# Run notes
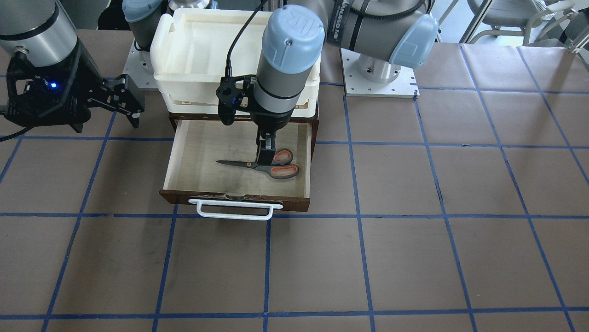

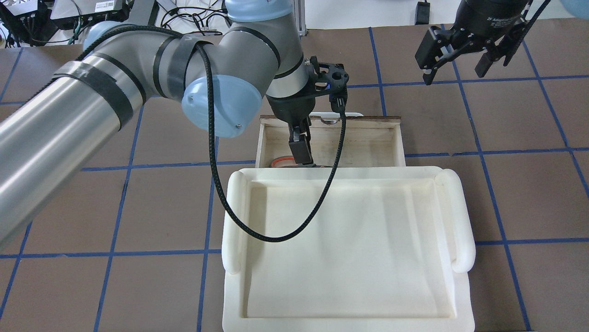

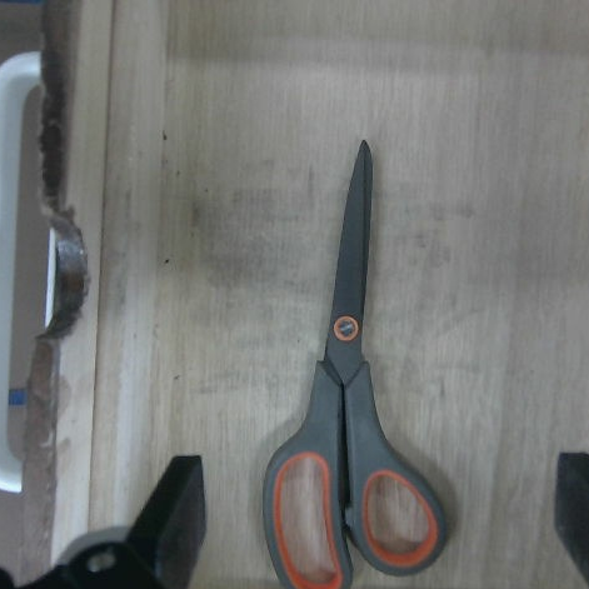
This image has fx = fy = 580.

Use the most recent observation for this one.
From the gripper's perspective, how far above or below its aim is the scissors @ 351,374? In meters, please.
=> Up by 0.019m.
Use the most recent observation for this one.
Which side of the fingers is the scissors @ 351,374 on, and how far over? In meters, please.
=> Left by 0.004m.
